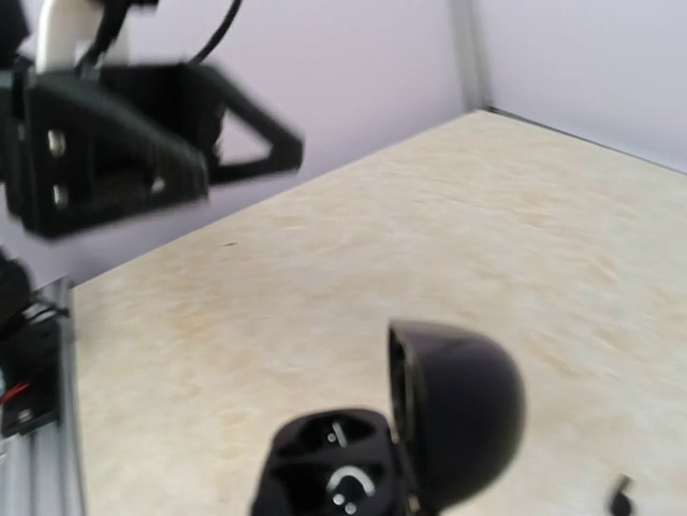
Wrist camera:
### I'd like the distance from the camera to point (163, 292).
65cm

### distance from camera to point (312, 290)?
57cm

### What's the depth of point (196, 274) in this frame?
66cm

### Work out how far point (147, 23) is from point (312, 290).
43cm

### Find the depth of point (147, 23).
67cm

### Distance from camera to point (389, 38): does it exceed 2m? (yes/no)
no

